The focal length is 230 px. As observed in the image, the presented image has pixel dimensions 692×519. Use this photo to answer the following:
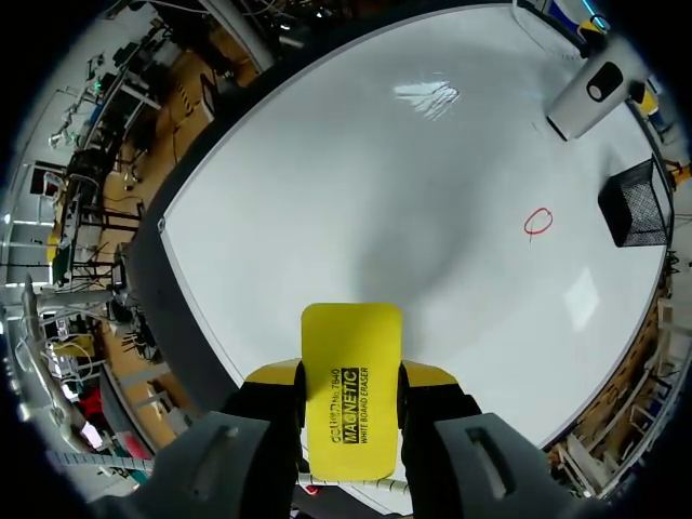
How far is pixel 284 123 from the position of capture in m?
0.209

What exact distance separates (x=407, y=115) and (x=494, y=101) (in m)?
0.109

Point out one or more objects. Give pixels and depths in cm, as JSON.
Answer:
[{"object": "yellow eraser", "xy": [348, 378], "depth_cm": 9.7}]

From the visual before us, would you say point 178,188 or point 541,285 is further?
point 178,188

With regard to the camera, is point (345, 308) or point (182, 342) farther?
point (182, 342)

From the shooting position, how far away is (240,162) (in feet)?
0.720

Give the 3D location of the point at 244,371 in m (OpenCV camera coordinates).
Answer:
(-0.121, 0.121, 0.218)

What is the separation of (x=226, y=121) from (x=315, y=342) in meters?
0.302

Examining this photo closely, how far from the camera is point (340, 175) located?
0.196 metres

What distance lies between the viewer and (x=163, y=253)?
0.818 ft

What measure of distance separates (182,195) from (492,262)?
0.375 meters

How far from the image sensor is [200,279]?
0.752 feet

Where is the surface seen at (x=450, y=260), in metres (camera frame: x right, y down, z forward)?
(0.082, -0.004, 0.178)

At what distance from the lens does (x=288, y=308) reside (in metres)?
0.206

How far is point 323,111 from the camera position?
0.200 meters

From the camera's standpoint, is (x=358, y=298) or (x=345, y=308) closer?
(x=345, y=308)

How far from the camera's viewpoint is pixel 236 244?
21.8 centimetres

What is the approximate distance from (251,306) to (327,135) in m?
0.188
